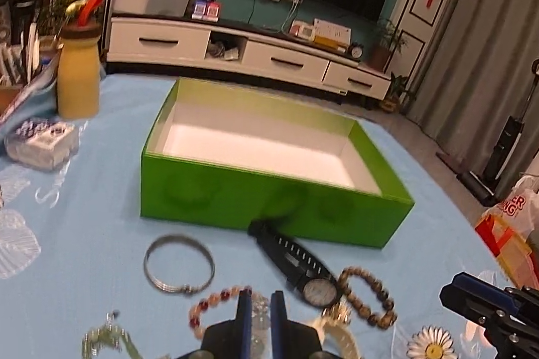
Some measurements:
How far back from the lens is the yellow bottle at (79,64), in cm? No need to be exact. 33 cm
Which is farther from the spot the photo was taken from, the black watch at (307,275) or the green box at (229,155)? the green box
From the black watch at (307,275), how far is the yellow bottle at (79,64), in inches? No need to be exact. 16 in
